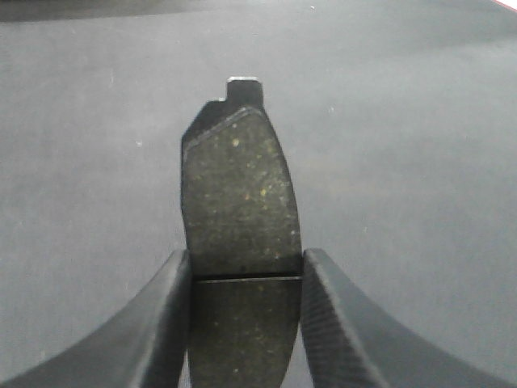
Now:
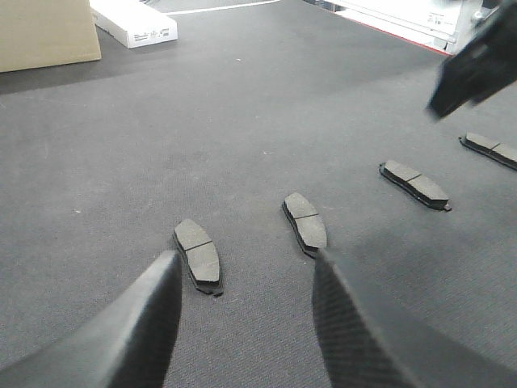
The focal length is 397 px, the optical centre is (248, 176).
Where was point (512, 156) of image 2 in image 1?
out of view
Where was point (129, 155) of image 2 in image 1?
[192, 94]
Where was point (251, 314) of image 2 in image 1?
hidden
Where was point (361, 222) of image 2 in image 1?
[431, 195]
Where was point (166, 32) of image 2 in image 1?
out of view
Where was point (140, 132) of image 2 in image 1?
[204, 73]
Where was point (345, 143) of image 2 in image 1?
[422, 109]
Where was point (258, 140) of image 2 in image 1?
[326, 94]
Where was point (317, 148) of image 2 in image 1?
[390, 110]
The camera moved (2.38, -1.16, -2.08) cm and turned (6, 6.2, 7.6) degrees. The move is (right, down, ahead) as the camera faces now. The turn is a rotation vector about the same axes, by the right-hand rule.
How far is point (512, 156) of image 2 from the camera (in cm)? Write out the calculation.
Same point in image 1: out of view, so can't triangulate
Depth ≈ 59.5 cm
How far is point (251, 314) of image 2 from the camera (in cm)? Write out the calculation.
Same point in image 1: hidden, so can't triangulate
Depth ≈ 39.0 cm
